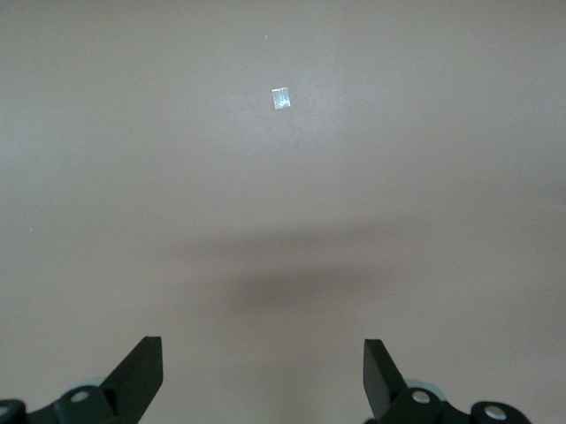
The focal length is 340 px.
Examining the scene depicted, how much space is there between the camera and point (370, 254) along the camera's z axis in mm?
562

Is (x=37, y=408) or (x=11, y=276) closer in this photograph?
(x=11, y=276)

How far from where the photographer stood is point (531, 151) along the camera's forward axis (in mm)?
527

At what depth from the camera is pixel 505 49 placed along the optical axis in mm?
503

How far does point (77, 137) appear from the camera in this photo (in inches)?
21.38

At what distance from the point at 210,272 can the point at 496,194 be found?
1.577ft

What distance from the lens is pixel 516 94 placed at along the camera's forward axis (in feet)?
1.684

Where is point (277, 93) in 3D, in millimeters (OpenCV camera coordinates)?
(-13, -188, 523)

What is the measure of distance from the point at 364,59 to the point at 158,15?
1.035 ft

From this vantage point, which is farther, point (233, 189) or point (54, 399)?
point (54, 399)

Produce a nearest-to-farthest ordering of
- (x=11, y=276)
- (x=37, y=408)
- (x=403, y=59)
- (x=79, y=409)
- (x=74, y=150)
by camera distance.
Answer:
(x=79, y=409) < (x=403, y=59) < (x=74, y=150) < (x=11, y=276) < (x=37, y=408)

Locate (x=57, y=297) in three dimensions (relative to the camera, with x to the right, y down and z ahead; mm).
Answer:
(-396, 142, 590)

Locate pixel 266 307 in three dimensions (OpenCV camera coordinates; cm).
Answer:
(-3.3, 15.7, 58.3)

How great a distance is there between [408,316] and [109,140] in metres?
0.570

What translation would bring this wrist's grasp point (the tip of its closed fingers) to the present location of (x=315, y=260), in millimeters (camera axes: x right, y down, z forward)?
(59, 11, 402)

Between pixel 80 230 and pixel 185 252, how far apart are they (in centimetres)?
17.9

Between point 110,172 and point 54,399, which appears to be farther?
point 54,399

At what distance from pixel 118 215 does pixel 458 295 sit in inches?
22.90

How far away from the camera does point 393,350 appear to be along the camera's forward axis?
58.9cm

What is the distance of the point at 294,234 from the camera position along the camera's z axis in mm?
560

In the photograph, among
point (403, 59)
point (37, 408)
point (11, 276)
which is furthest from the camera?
point (37, 408)

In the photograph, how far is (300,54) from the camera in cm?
51.3

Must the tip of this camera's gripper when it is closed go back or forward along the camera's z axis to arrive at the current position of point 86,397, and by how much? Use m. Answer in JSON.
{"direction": "back", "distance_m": 0.060}

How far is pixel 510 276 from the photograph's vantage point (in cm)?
56.2

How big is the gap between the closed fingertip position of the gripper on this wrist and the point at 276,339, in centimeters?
45.5

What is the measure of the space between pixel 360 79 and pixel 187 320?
1.592 ft

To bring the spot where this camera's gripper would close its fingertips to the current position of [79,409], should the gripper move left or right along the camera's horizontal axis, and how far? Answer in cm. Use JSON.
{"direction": "left", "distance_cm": 5.0}
